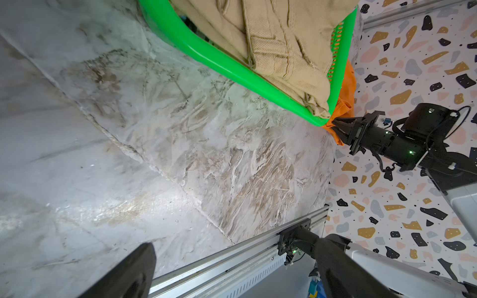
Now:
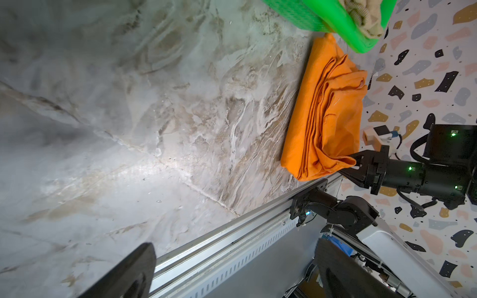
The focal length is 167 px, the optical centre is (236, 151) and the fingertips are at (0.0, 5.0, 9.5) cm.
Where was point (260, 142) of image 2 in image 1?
[252, 181]
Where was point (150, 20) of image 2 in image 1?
[192, 104]
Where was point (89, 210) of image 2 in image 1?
[132, 221]
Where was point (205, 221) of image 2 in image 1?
[207, 245]
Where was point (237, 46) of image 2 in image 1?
[240, 116]
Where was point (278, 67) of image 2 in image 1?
[266, 129]
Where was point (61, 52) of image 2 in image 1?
[146, 122]
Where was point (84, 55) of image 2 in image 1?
[156, 123]
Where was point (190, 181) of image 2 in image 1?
[200, 207]
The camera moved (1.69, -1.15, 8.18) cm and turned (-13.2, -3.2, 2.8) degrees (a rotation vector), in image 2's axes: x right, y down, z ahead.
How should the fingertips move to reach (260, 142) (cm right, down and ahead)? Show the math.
Same point in image 1: (252, 181)
Lens distortion: small
Without the rotation = (252, 181) rotated by (13.2, 3.2, -2.8) degrees = (262, 141)
Shift in x = 262 - 260 = 2 px, too small to triangulate
Depth by eye: about 27.7 cm
Right of the camera: about 4.0 cm
Down from the camera: about -1.3 cm
Offset = (right, down, depth) - fingertips = (4.0, -1.3, 27.7) - (0.0, 5.0, 9.5) = (4.0, -6.3, 18.2) cm
Is that point where the fingertips would close? no
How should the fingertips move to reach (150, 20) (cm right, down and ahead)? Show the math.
Same point in image 1: (192, 104)
Lens distortion: small
Without the rotation = (192, 104) rotated by (13.2, 3.2, -2.8) degrees = (195, 62)
Shift in x = 195 - 150 = 45 px
Pixels from centre = 195 - 236 = -41 px
Depth = (focal length * move right - pixels from centre * move ahead) / shift = (167 * 1.69 - (-41) * 8.18) / 45 = (282.23 - (-335.38)) / 45 = 617.61 / 45 = 13.7 cm
Right of the camera: about -7.0 cm
Down from the camera: about -10.1 cm
Offset = (right, down, depth) - fingertips = (-7.0, -10.1, 13.7) - (0.0, 5.0, 9.5) = (-7.0, -15.1, 4.2) cm
Is that point where the fingertips would close? no
